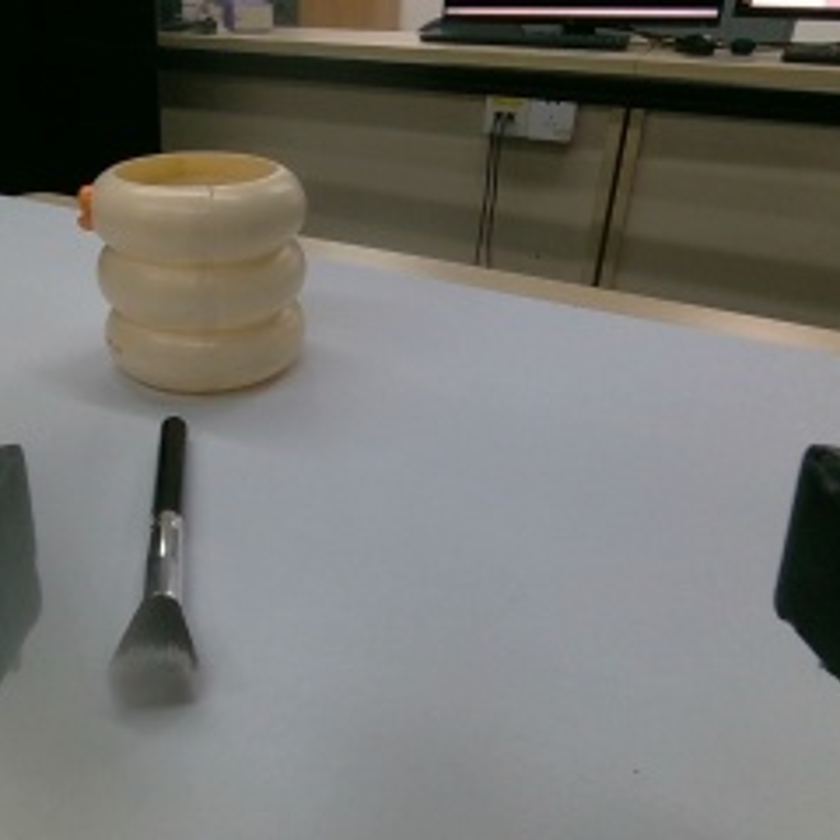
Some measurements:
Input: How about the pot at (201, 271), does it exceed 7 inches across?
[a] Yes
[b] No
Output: b
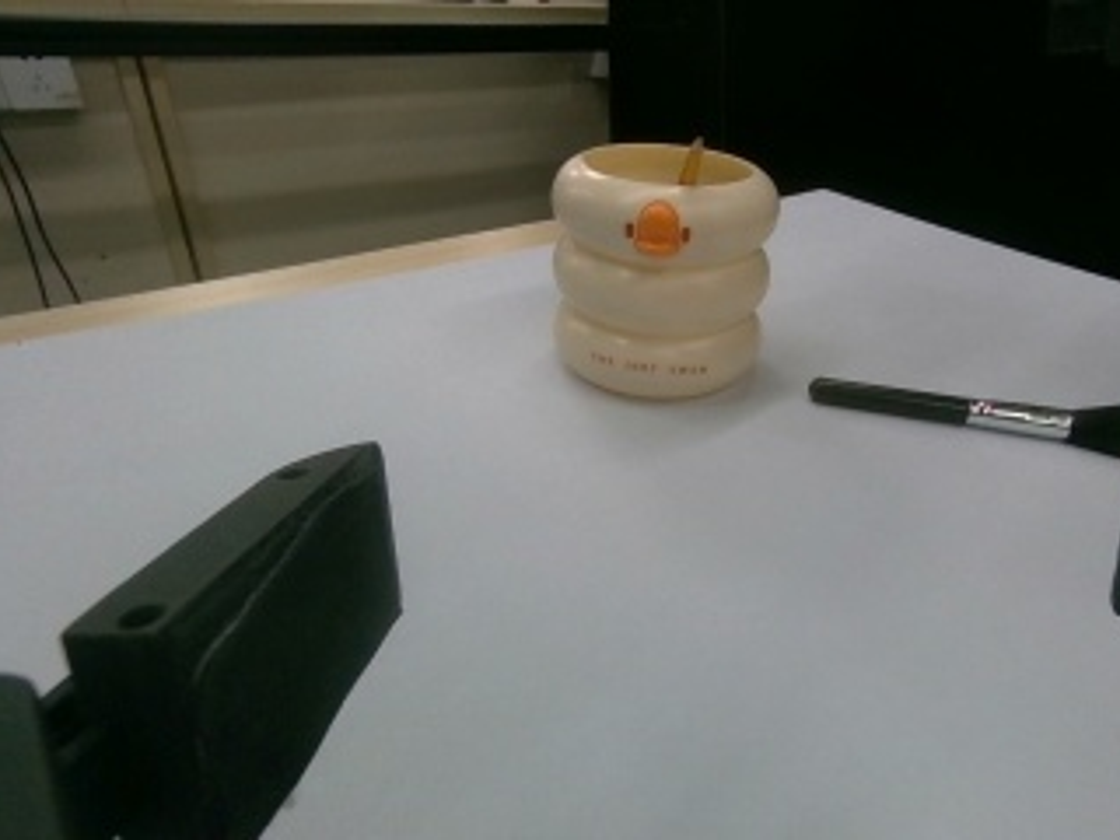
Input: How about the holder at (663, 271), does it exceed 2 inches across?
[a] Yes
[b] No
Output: a
